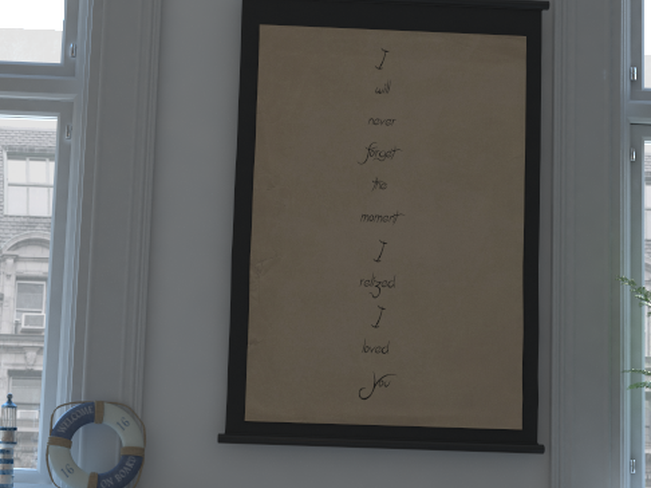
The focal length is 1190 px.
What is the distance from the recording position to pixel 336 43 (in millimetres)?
2995

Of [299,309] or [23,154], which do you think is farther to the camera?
[23,154]

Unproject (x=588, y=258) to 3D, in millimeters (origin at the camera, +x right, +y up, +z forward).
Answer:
(654, -36, 2972)

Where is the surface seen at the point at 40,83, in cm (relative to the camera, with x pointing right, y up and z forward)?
(-73, 41, 306)

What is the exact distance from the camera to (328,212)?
9.62ft

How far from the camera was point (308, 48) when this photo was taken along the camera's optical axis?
2989 millimetres

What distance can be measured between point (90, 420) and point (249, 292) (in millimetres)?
488

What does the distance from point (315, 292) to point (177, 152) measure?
498 millimetres

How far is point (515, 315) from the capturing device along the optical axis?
292 cm

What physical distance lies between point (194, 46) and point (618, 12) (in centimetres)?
108

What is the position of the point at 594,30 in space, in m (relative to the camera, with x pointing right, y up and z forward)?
(0.68, 0.54, 3.07)

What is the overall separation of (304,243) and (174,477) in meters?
0.65

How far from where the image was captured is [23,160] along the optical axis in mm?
3078

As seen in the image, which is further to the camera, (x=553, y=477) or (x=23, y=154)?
(x=23, y=154)

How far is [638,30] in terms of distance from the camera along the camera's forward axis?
3.20 meters

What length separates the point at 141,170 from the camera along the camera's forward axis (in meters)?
2.94

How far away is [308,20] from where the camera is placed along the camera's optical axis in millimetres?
2999

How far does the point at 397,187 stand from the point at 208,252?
19.5 inches

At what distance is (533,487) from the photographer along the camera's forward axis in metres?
2.89

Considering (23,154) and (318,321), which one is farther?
(23,154)

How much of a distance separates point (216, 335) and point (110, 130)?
57 centimetres
